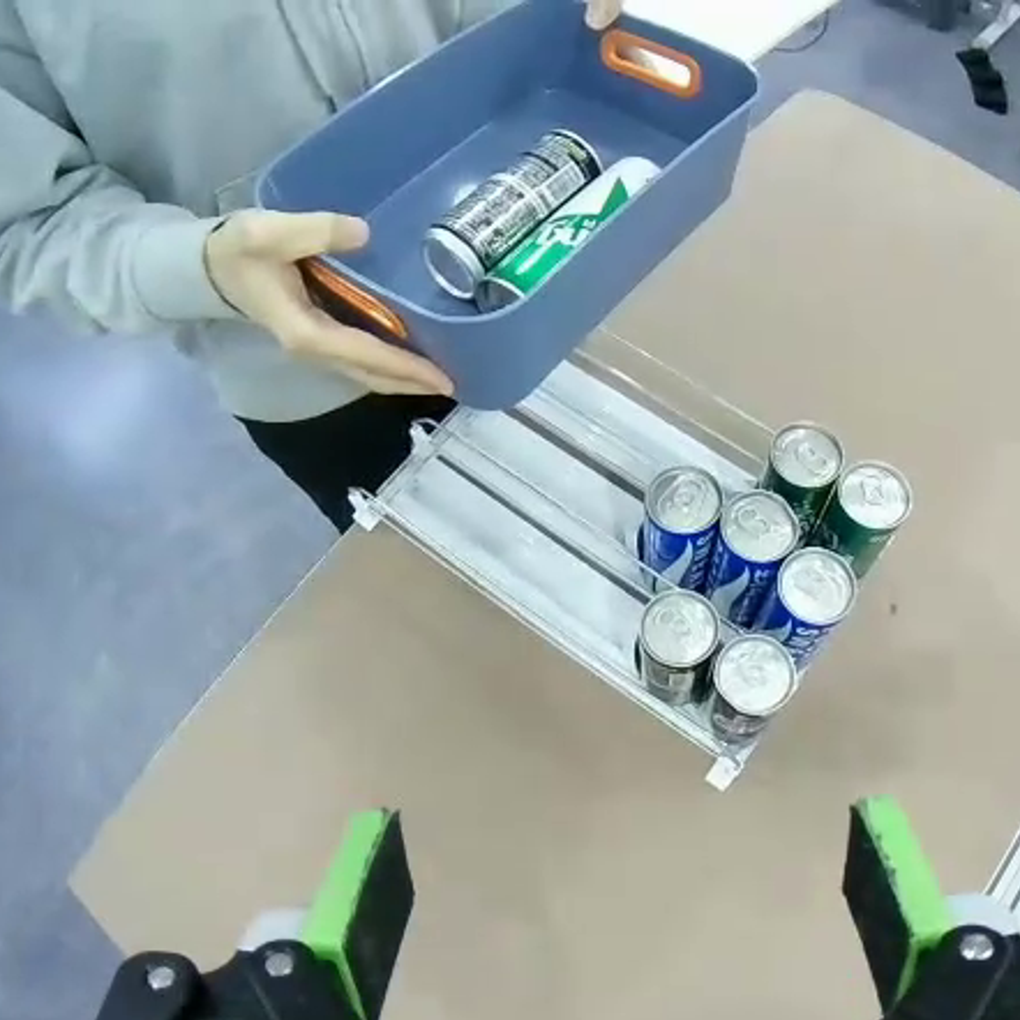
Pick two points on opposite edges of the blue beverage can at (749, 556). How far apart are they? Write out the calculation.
Real span ~ 4.2 cm
Opposite edges: (719, 540), (776, 570)
Span in pixels = sqrt((776 - 719)**2 + (570 - 540)**2) = 64 px
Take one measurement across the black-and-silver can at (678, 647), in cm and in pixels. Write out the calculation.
Real span ~ 4.8 cm
Opposite edges: (637, 637), (711, 656)
Span in pixels = sqrt((711 - 637)**2 + (656 - 637)**2) = 76 px
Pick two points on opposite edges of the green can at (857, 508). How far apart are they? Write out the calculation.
Real span ~ 4.8 cm
Opposite edges: (835, 493), (894, 534)
Span in pixels = sqrt((894 - 835)**2 + (534 - 493)**2) = 72 px
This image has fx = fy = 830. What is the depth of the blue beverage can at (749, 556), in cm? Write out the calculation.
Distance = focal length * real span / span in pixels = 830 * 4.2 / 64 = 54.5 cm
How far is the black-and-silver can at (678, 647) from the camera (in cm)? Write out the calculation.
Distance = focal length * real span / span in pixels = 830 * 4.8 / 76 = 52.4 cm
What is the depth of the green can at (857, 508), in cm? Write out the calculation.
Distance = focal length * real span / span in pixels = 830 * 4.8 / 72 = 55.3 cm
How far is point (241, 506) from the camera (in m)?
1.690
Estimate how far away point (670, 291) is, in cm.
78.1
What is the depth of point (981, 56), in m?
2.200
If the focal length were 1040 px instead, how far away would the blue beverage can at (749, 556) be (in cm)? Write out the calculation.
Distance = focal length * real span / span in pixels = 1040 * 4.2 / 64 = 68.2 cm
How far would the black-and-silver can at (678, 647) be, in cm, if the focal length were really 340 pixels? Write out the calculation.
Distance = focal length * real span / span in pixels = 340 * 4.8 / 76 = 21.5 cm
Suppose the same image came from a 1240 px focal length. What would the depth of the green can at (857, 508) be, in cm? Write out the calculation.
Distance = focal length * real span / span in pixels = 1240 * 4.8 / 72 = 82.7 cm
